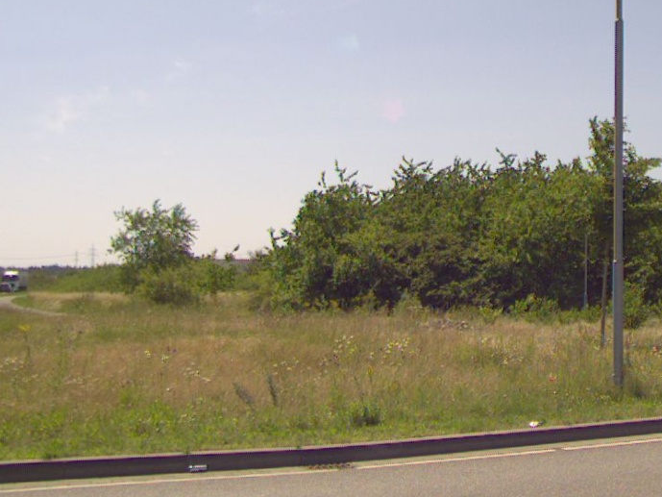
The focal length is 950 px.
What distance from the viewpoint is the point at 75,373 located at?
11836 millimetres

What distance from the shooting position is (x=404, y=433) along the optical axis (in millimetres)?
8929

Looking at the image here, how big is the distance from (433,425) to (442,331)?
6.19 metres

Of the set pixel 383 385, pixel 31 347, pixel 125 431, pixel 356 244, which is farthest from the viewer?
pixel 356 244

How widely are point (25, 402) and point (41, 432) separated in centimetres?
119

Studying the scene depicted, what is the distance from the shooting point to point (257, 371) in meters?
12.5

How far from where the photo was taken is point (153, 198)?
237 feet

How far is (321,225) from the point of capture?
48.1 meters

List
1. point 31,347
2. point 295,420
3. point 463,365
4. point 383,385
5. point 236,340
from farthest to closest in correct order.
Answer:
1. point 236,340
2. point 31,347
3. point 463,365
4. point 383,385
5. point 295,420

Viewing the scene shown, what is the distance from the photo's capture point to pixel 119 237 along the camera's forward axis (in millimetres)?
72115

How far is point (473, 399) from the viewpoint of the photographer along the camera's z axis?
10.5 m

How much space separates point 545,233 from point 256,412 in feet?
124

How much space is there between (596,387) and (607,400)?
26.4 inches

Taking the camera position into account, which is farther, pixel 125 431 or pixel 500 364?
pixel 500 364

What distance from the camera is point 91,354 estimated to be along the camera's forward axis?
14005 millimetres

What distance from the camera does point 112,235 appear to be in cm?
7199

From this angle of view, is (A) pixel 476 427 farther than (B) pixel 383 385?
No

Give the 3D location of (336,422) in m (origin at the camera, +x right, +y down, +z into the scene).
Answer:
(0.07, 1.67, 9.43)

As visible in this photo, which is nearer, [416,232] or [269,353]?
[269,353]

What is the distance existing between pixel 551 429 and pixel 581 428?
0.32m

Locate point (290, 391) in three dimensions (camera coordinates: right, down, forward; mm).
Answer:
(-433, 1577, 10925)

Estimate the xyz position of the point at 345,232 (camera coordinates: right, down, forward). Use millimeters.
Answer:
(817, -732, 45559)

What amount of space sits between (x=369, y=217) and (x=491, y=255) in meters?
6.14
